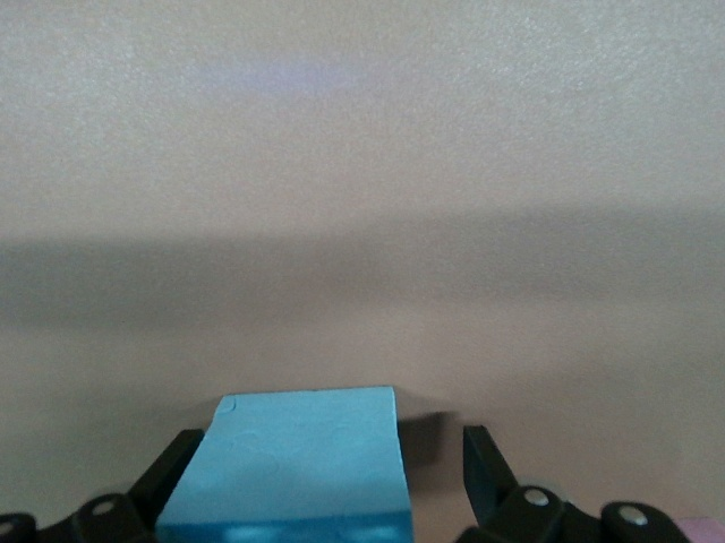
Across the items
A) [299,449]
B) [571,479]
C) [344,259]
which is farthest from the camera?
[571,479]

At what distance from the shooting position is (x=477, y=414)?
0.519ft

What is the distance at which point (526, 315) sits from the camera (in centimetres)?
15.0

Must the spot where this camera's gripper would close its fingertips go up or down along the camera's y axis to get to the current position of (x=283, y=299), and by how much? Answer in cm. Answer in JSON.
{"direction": "up", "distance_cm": 5.1}

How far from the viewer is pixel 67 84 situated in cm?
13.2

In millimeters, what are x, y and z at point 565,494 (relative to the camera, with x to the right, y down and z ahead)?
(77, 85, 166)

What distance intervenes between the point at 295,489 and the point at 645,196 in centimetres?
13.7

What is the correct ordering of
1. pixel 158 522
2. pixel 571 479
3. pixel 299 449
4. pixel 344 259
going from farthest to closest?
pixel 571 479
pixel 344 259
pixel 299 449
pixel 158 522

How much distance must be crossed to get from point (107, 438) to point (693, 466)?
0.720ft

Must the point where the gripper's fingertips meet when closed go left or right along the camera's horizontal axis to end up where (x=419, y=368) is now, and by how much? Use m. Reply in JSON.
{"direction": "right", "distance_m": 0.030}

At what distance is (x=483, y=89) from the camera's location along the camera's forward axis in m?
0.133

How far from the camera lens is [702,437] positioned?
161 mm

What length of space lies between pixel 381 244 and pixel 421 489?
95 millimetres

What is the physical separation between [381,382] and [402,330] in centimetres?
2.1

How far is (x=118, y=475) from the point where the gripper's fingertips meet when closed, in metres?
0.084

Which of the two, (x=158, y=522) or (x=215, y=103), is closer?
(x=158, y=522)

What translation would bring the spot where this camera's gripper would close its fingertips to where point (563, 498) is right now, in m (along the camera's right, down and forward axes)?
(0.087, 0.027, 0.003)

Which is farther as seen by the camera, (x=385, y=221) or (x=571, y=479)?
(x=571, y=479)

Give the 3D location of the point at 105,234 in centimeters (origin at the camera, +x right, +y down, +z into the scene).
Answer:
(-8.5, -1.3, 14.2)

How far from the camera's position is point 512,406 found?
158mm

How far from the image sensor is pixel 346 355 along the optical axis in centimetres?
15.3

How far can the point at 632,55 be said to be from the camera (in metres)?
0.130

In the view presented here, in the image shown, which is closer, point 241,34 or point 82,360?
point 241,34

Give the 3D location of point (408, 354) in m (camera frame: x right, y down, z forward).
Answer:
(0.015, 0.028, 0.153)

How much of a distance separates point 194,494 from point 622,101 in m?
0.165

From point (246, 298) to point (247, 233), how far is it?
0.022 m

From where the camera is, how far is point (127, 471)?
0.163 metres
